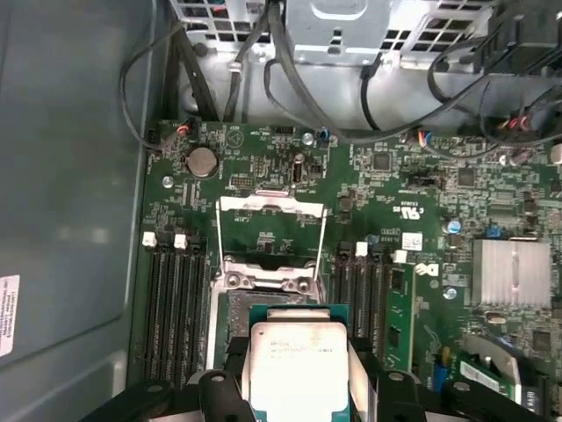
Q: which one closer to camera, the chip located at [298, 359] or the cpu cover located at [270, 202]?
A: the chip
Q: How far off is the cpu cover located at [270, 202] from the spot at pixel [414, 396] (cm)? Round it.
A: 16 cm
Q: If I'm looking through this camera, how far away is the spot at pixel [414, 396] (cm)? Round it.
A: 10 cm
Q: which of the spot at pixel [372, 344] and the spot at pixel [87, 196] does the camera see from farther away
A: the spot at pixel [372, 344]
